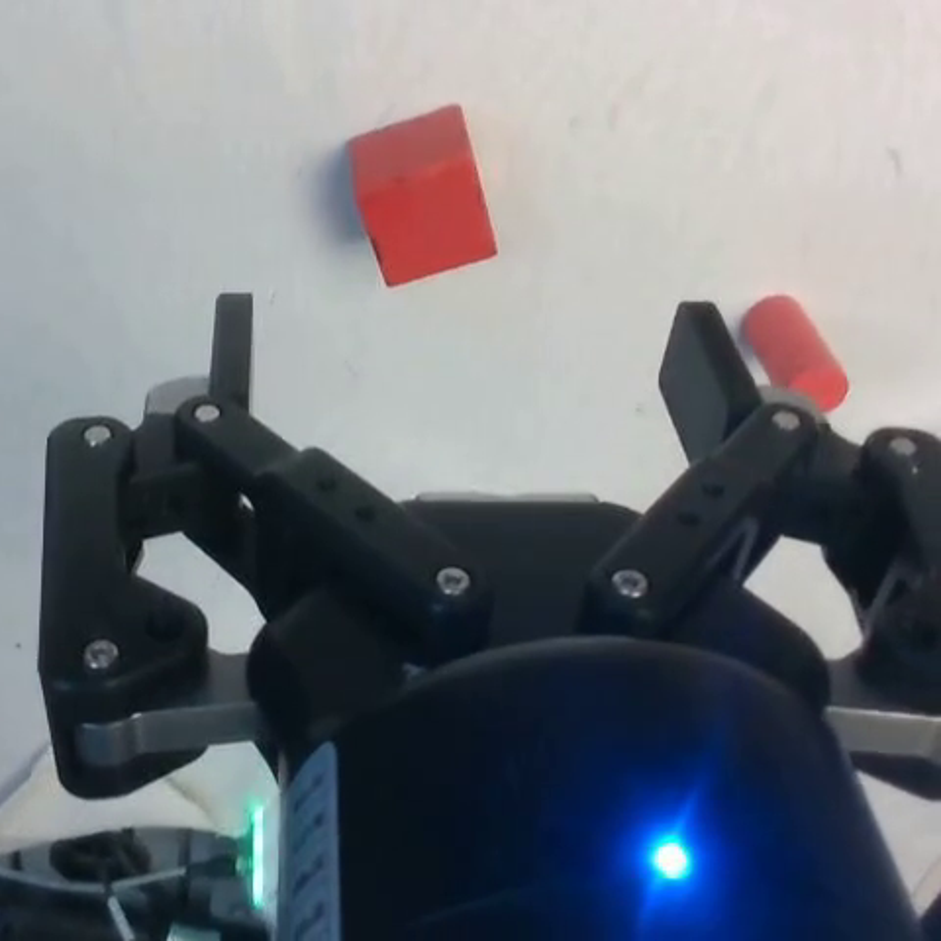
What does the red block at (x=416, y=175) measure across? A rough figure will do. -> around 48 mm
